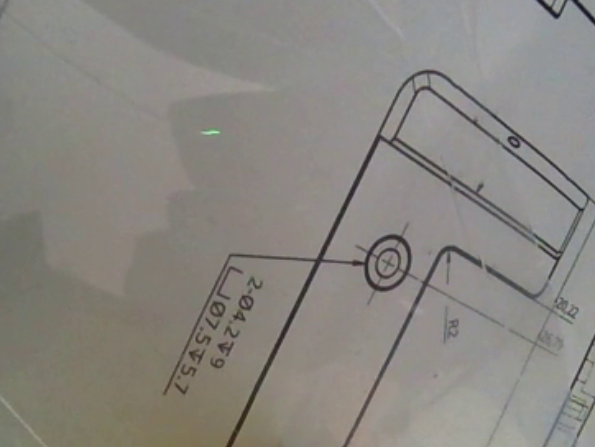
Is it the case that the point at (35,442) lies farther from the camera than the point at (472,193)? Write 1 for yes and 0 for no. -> 0
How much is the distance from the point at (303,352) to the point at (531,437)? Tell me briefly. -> Approximately 5.9 cm.
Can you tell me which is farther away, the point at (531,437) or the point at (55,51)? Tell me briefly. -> Farther: the point at (531,437)
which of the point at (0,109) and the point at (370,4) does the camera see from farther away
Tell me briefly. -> The point at (370,4) is more distant.
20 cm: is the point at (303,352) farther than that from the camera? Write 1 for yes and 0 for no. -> 0
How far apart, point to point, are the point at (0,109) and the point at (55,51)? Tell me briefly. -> About 0.8 cm apart.
